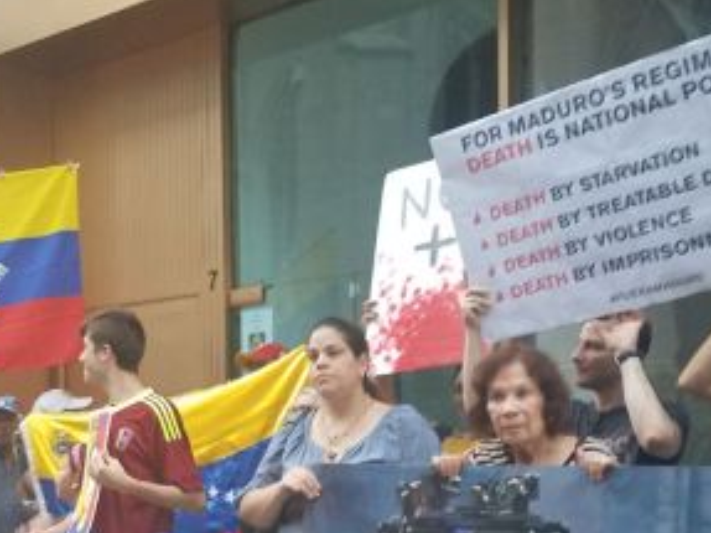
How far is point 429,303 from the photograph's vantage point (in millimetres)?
4577

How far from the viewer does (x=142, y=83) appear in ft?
26.3

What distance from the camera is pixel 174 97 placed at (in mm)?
7788

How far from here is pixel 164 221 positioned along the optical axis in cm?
774

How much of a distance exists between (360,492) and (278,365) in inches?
85.5

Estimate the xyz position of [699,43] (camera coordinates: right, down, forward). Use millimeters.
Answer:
(886, -570, 3281)

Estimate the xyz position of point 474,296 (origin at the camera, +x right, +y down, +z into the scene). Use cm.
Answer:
(35, 9, 369)

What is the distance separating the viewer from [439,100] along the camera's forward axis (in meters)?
6.55

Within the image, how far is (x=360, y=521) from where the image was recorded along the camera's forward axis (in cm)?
337

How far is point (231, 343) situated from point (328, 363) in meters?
3.69

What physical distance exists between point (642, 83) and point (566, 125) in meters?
0.26

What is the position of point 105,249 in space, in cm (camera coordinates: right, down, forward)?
(-164, -11, 809)

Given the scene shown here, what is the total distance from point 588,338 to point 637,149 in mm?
544

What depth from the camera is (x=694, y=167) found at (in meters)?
3.28

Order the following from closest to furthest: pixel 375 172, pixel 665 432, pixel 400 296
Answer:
pixel 665 432 → pixel 400 296 → pixel 375 172

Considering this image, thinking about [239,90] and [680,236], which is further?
[239,90]

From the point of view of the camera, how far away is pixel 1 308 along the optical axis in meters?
5.67

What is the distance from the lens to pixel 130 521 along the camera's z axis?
3.99m

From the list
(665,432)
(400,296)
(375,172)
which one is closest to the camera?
(665,432)

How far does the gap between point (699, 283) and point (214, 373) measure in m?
4.44

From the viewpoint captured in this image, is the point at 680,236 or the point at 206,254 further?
the point at 206,254

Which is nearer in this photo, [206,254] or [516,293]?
[516,293]

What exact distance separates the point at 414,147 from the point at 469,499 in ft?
12.2
